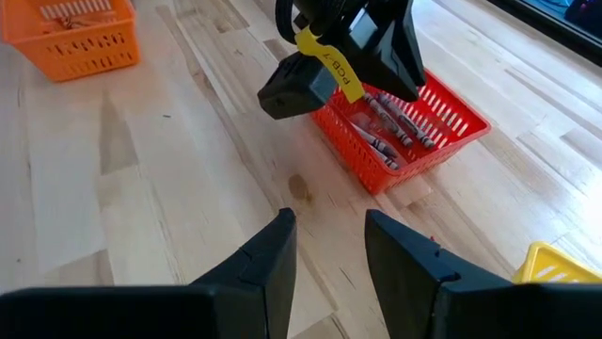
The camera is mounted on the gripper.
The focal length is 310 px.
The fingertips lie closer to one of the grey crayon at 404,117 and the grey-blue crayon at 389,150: the grey-blue crayon.
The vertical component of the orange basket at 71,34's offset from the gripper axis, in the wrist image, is 7.7 centimetres up.
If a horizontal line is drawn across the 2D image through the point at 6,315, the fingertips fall above it.
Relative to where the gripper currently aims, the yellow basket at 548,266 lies 14.4 centimetres to the right and 7.0 centimetres down.
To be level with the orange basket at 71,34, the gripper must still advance 22.2 centimetres.
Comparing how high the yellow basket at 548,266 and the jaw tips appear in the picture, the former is lower.
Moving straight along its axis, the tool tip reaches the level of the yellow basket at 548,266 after 6.4 centimetres.
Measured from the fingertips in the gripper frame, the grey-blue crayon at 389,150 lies 6.9 centimetres to the right, 2.9 centimetres down and 18.7 centimetres forward.
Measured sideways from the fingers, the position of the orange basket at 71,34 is 23.9 centimetres to the left.
